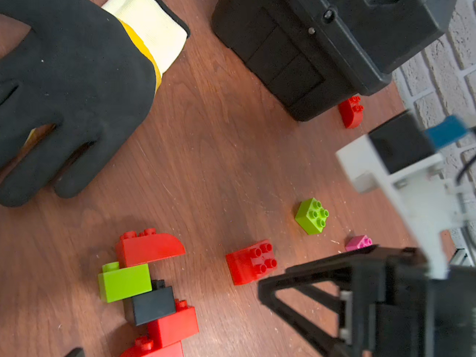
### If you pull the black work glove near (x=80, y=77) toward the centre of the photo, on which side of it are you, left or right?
right

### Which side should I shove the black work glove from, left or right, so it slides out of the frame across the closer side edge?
right

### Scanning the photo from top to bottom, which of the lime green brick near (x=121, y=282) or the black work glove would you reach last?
the lime green brick

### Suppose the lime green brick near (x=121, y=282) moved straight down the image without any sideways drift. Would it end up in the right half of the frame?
no

